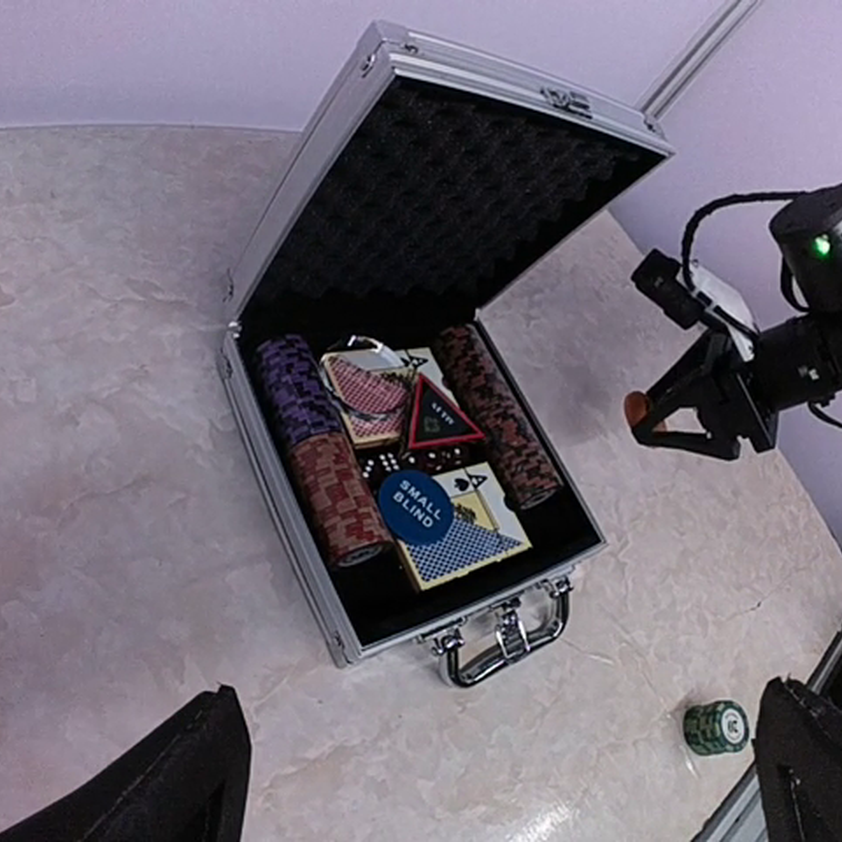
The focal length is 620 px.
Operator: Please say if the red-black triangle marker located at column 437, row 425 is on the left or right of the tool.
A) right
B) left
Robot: B
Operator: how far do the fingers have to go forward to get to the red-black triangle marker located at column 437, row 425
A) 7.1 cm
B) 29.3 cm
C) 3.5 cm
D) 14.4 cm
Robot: B
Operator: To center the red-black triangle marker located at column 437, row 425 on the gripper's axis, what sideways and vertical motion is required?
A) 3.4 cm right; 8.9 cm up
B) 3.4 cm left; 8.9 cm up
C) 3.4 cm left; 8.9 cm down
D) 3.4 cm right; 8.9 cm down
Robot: C
